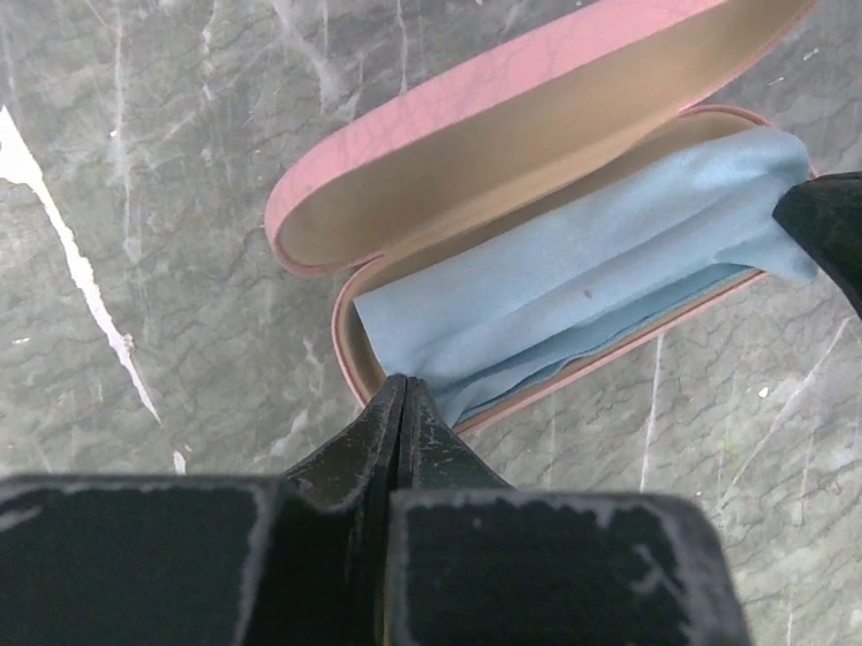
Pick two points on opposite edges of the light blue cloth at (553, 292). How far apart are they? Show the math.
Physical size ≈ 12.1 cm
Edge pixels: (380, 362), (776, 203)
Size in the image = √((776 − 380)² + (362 − 203)²) = 427 px
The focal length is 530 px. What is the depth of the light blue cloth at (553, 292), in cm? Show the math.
Depth = focal length × physical size ÷ size in the image = 530 × 12.1 ÷ 427 = 15.0 cm
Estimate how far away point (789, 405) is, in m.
0.21
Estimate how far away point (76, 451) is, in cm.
16.6
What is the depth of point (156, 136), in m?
0.16
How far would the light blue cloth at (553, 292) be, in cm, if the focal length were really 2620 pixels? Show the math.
Depth = focal length × physical size ÷ size in the image = 2620 × 12.1 ÷ 427 = 74.2 cm
